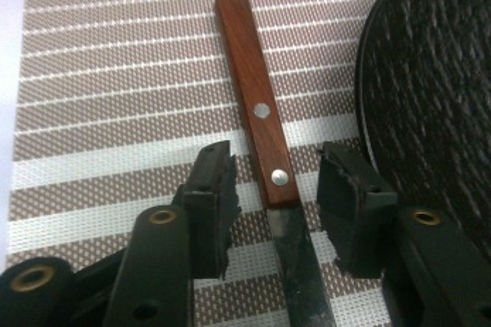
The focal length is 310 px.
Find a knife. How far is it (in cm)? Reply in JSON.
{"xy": [306, 300], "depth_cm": 9.7}
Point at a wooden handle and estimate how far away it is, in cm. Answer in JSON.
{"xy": [263, 128], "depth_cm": 11.5}
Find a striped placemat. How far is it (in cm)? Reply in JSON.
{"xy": [128, 99], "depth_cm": 12.7}
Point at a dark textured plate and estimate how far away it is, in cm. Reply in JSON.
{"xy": [453, 64], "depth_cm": 12.7}
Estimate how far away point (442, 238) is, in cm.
6.1
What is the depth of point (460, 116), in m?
0.120
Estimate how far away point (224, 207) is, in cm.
7.8
